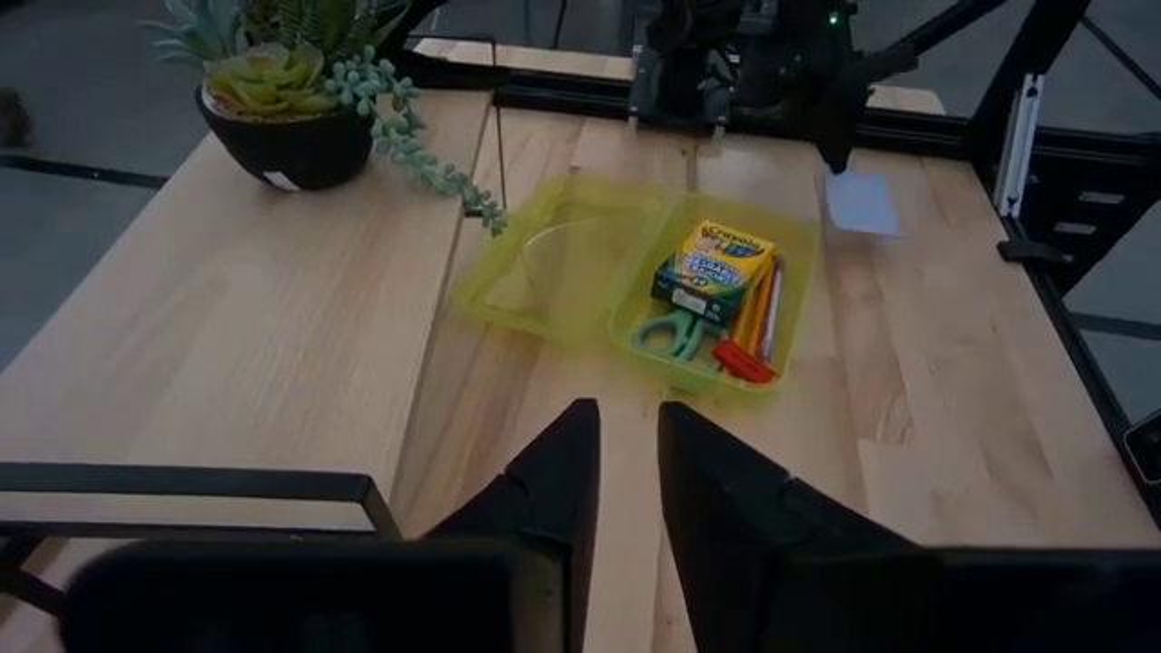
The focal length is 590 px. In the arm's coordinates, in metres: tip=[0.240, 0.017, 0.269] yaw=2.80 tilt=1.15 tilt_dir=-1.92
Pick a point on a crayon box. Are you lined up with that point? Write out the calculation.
Crayon box: pixel (713, 272)
Spot straight below the gripper: below the picture
Offset right in the picture ≈ 0.105 m
Offset up in the picture ≈ 0.335 m
Picture right, in the arm's axes = (cos(yaw), sin(yaw)) = (cos(2.80), sin(2.80)) = (-0.942, 0.335)
Picture up, in the arm's axes = (-sin(yaw), cos(yaw)) = (-0.335, -0.942)
Move = offset right × picture right + offset up × picture up = 0.105 × (-0.942, 0.335) + 0.335 × (-0.335, -0.942) = (-0.211, -0.280) m
New position = tip + move = (0.240, 0.017) + (-0.211, -0.280) = (0.029, -0.263) m
Distance to move = √((-0.211)² + (-0.280)²) = 0.351 m
Lined up (within 0.02 m)? 0.351 ≥ 0.02, so no
